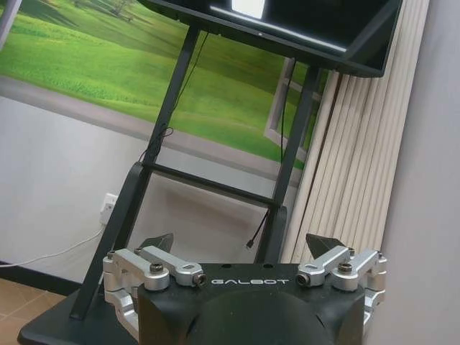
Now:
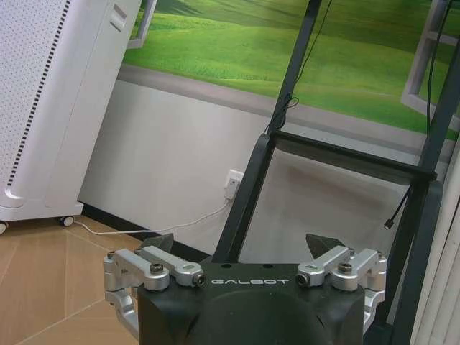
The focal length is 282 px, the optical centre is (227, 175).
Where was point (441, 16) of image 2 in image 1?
[292, 68]
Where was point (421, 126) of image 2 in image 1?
[277, 156]
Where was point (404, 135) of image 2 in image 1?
[265, 163]
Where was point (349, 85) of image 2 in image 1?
[222, 117]
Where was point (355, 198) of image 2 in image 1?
[226, 220]
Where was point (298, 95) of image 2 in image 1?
[175, 124]
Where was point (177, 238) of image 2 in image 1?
[45, 269]
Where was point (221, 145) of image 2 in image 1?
[96, 167]
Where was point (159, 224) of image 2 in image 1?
[21, 255]
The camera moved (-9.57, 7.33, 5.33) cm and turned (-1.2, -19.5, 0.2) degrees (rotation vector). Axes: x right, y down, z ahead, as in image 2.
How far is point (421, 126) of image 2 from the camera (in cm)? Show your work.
In image 1: (277, 156)
Lens distortion: small
Without the rotation = (277, 156) rotated by (1.2, 19.5, -0.2) degrees = (387, 147)
Parallax in x = 387 - 421 = -34 px
Pixels from centre = 387 - 227 = 160 px
Depth = (focal length * move right - pixels from centre * move ahead) / parallax = (282 * (-9.57) - 160 * 5.33) / (-34) = (-2698.74 - 852.8) / (-34) = -3551.54 / (-34) = 104.5 cm
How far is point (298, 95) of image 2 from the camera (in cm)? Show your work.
In image 1: (175, 124)
Lens distortion: small
Without the rotation = (175, 124) rotated by (1.2, 19.5, -0.2) degrees = (272, 118)
Parallax in x = 272 - 298 = -26 px
Pixels from centre = 272 - 227 = 45 px
Depth = (focal length * move right - pixels from centre * move ahead) / parallax = (282 * (-9.57) - 45 * 5.33) / (-26) = (-2698.74 - 239.85) / (-26) = -2938.59 / (-26) = 113.0 cm
